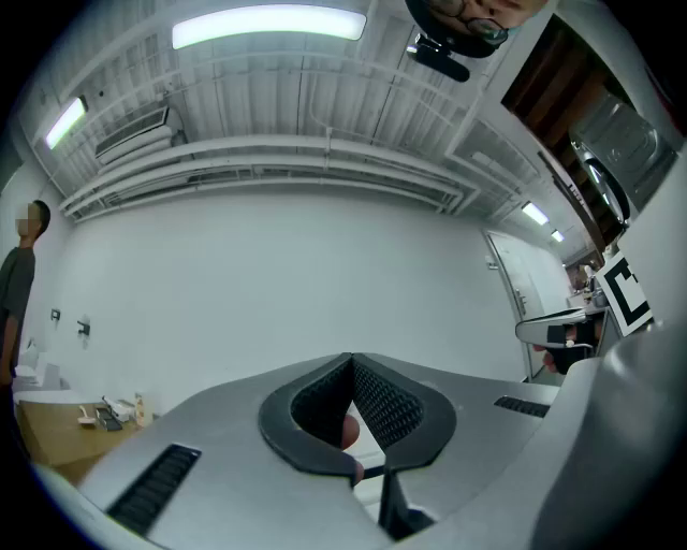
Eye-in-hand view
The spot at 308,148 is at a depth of 1.293 metres.
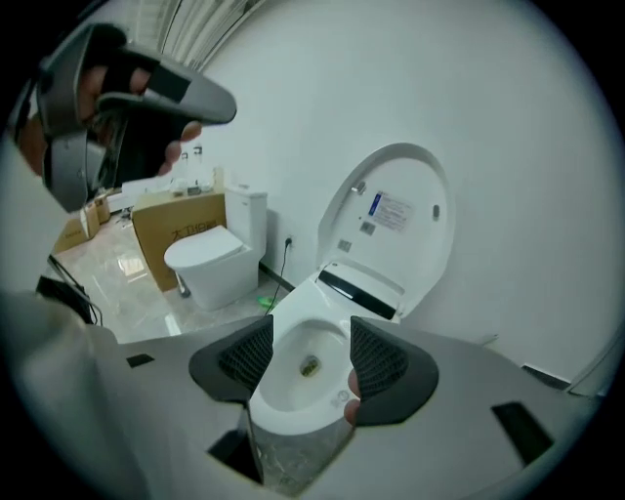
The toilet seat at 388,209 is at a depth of 0.460 metres.
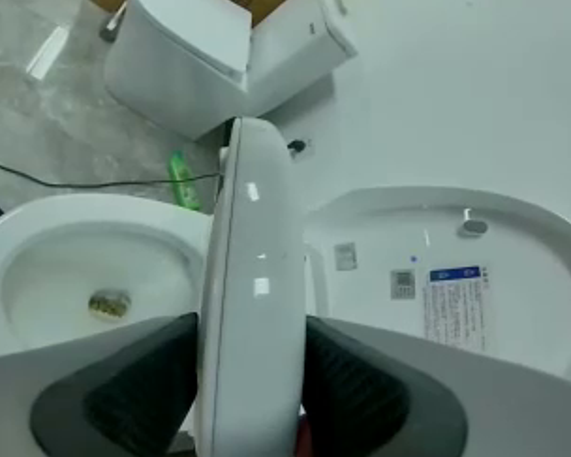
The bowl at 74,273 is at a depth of 0.499 metres.
